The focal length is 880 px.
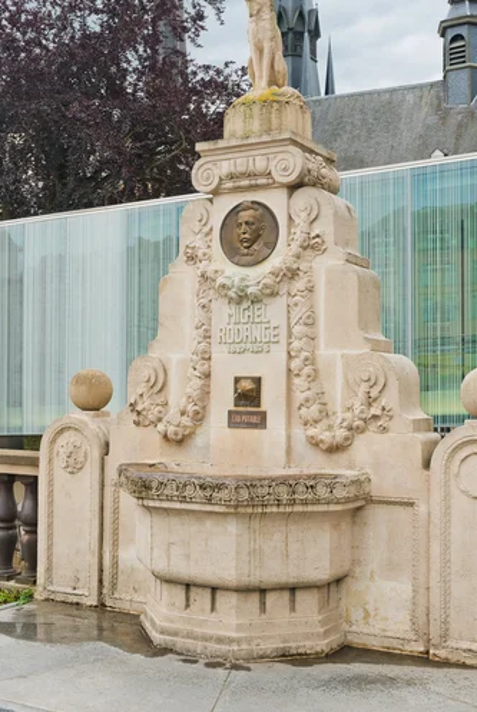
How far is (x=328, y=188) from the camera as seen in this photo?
674 cm

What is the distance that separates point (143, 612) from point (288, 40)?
45.2 m

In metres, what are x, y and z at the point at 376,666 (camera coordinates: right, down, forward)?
(0.87, 1.96, 5.56)

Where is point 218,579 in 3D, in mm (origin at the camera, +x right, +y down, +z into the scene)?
(-130, 1447, 5711)

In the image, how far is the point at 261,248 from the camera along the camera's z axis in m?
6.58

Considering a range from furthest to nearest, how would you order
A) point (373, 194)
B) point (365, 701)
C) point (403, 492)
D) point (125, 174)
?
point (125, 174) → point (373, 194) → point (403, 492) → point (365, 701)

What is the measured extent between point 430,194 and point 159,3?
1369cm

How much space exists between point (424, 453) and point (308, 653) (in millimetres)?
1522

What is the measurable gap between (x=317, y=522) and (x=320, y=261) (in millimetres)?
1888

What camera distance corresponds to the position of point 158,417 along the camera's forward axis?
692cm

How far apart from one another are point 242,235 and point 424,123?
30.6m

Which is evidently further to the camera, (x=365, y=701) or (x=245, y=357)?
(x=245, y=357)

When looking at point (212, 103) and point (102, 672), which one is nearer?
point (102, 672)

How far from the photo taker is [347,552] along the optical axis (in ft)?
19.8

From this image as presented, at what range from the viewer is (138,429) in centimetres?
700

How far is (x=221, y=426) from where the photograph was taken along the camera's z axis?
6669 millimetres

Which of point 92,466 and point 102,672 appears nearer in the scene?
point 102,672

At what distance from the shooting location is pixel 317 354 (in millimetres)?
6369

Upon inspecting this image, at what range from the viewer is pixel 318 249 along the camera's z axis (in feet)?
21.0

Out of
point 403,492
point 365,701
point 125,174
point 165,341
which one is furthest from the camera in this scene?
point 125,174

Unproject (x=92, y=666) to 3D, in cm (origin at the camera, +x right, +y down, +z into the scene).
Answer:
(-90, 192, 545)

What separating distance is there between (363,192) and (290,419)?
22.4 feet

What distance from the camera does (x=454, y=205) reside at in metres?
11.8
